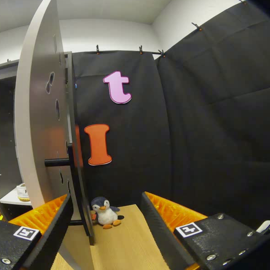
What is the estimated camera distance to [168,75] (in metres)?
1.029

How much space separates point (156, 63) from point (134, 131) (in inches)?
26.44

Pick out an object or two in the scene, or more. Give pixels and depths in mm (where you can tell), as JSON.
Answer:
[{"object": "grey flat-panel shoe cabinet door", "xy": [41, 132]}, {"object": "pale wooden table", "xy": [126, 246]}, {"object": "small plush penguin", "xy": [105, 211], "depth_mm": 698}]

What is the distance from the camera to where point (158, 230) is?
0.303 feet

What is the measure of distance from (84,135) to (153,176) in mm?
575

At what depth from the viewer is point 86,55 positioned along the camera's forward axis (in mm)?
938

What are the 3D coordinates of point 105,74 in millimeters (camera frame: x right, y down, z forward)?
(-194, -494, 963)

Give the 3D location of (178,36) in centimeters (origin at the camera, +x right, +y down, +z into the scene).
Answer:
(45.0, -100.0, 102.6)

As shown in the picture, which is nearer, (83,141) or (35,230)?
(35,230)

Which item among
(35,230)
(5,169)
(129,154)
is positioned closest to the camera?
(35,230)

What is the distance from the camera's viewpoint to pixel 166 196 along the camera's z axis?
40.24 inches

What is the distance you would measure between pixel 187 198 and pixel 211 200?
0.708ft

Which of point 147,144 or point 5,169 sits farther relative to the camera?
point 147,144

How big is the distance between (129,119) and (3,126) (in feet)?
2.478

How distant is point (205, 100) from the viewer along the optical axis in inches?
32.43

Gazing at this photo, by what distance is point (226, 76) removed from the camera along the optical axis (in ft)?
2.136

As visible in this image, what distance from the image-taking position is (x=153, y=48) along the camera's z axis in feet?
4.020

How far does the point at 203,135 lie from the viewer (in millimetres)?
861
